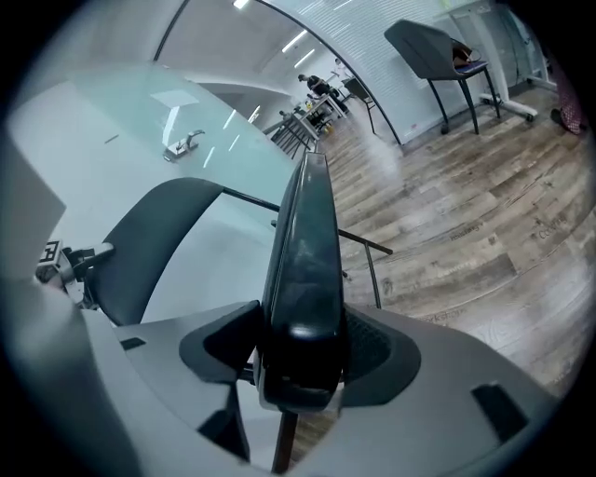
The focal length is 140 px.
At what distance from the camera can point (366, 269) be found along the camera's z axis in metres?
0.681

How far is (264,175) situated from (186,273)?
682 millimetres

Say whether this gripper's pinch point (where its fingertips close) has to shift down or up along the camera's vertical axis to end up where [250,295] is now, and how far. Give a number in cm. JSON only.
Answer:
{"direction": "down", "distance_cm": 21.8}

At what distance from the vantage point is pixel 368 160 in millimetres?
1192

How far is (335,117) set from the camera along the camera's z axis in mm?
3444

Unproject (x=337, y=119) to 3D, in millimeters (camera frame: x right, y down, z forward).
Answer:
(1152, -3454, 3441)

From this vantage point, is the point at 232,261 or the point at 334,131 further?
the point at 334,131

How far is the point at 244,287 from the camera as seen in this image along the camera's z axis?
1.885ft

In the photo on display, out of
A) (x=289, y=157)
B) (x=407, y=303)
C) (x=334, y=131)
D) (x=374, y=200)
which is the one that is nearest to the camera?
(x=407, y=303)

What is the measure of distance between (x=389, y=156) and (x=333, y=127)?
313.8cm

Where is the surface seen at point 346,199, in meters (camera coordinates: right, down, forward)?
(0.401, -0.295, 1.127)

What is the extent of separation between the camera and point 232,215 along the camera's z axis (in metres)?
0.675

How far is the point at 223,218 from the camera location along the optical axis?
62.9 cm

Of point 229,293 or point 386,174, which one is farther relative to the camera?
point 386,174

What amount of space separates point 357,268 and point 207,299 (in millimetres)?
723

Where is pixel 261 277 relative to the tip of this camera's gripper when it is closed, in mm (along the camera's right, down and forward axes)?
(-177, 153, 550)

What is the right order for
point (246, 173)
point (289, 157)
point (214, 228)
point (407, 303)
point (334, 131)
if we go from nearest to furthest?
point (407, 303), point (214, 228), point (246, 173), point (289, 157), point (334, 131)

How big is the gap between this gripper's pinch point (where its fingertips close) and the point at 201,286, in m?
0.520

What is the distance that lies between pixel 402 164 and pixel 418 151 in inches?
6.90

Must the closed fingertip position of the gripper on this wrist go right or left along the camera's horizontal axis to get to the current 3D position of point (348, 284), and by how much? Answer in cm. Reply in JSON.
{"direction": "right", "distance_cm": 27.4}

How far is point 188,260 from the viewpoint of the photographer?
0.454 m

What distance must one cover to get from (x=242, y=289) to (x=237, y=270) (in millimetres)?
85

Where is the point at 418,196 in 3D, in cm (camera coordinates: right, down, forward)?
(67.1, -21.8, 63.6)

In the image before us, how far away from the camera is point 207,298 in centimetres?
44.8

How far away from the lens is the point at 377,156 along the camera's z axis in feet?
3.640

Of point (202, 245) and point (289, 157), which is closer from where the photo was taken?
point (202, 245)

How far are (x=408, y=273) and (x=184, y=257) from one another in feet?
2.997
